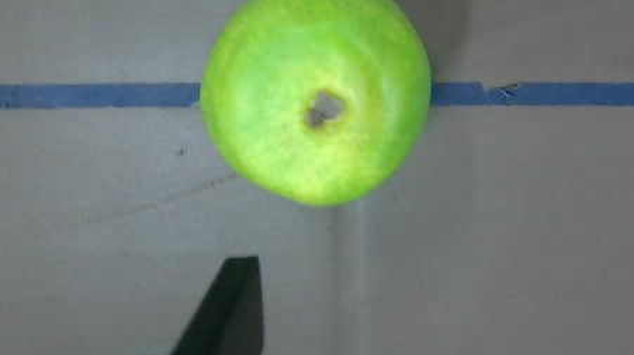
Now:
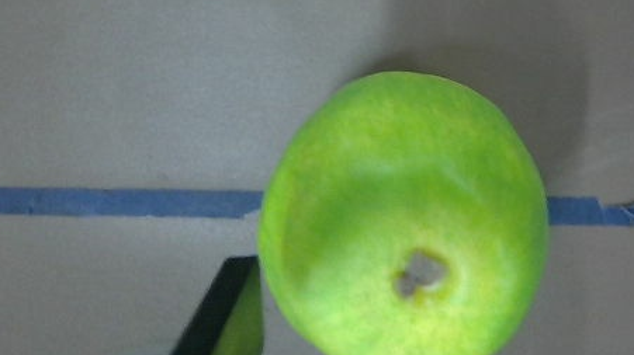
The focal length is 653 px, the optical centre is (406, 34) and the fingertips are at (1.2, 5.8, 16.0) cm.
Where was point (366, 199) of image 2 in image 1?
[282, 53]
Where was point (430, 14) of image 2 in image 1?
out of view
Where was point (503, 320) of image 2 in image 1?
[389, 145]
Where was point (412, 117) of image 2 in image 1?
out of view
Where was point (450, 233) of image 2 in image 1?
[346, 76]
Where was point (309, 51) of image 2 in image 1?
out of view
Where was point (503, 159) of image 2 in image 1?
[389, 26]
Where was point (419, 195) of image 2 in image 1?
[323, 48]
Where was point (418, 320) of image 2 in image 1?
[323, 145]
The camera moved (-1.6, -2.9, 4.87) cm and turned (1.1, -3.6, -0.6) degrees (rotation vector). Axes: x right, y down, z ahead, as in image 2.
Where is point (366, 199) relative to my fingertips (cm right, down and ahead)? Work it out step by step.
Match in image 1: (282, 53)
Lens distortion: small
Without the rotation = (282, 53) rotated by (-1.1, 3.6, 0.6) degrees = (324, 64)
Shift in y = 64 − 199 = -135 px
Pixels from centre = 64 − 34 = 30 px
Depth = (focal length × move down − pixels from centre × move ahead) / shift = (653 × (-2.9) − 30 × 4.87) / (-135) = (-1893.7 − 146.1) / (-135) = -2039.8 / (-135) = 15.1 cm
Right of the camera = (x − centre x) × depth / focal length = (366 − 406) × 15.1 / 653 = -0.9 cm
Down from the camera = (y − centre y) × depth / focal length = (199 − 34) × 15.1 / 653 = 3.8 cm
Offset = (right, down, depth) − fingertips = (-0.9, 3.8, 15.1) − (1.2, 5.8, 16.0) = (-2.1, -2.0, -0.9) cm
If I closed now, would that point be between the fingertips? no
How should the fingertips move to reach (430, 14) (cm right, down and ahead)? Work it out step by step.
Match in image 1: out of view, so can't triangulate
Depth by eye ≈ 20.9 cm
Right of the camera = (x − centre x) × depth / focal length = (430 − 406) × 20.9 / 653 = 0.8 cm
Down from the camera = (y − centre y) × depth / focal length = (14 − 34) × 20.9 / 653 = -0.6 cm
Offset = (right, down, depth) − fingertips = (0.8, -0.6, 20.9) − (1.2, 5.8, 16.0) = (-0.4, -6.4, 4.9) cm
If I closed now, would that point be between the fingertips? no
